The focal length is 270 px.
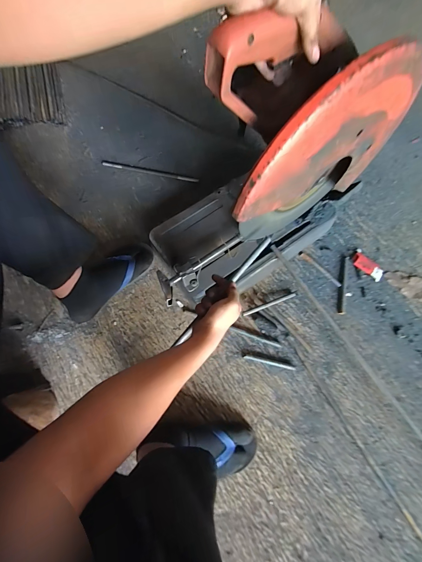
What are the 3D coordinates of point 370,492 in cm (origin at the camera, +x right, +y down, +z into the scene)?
(33.4, 44.4, 57.4)

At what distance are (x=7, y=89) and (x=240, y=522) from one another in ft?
4.452

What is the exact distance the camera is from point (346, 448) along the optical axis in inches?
23.56

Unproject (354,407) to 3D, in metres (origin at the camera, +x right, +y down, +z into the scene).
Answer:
(0.329, 0.291, 0.627)

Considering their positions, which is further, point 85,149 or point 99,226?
point 85,149

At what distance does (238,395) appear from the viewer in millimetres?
638

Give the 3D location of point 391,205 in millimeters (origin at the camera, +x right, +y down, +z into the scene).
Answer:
(532, -221, 805)

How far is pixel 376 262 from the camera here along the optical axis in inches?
29.36

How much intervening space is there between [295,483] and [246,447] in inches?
5.13

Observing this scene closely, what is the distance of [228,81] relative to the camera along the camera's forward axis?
288 millimetres

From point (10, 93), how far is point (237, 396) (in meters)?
1.151

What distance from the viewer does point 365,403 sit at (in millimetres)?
631

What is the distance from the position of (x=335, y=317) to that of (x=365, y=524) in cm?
42.4

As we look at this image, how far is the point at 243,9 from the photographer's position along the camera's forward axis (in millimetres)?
256

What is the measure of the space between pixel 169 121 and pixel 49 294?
0.651 m

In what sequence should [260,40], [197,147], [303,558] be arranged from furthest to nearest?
[197,147] → [303,558] → [260,40]

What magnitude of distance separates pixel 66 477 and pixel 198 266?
1.484ft

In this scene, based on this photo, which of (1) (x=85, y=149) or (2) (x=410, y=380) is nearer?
(2) (x=410, y=380)

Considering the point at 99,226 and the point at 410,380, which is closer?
the point at 410,380

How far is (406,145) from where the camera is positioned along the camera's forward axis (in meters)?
0.864

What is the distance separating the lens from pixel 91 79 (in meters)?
0.939

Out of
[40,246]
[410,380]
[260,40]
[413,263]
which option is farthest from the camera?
[413,263]

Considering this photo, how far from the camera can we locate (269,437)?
0.609 metres
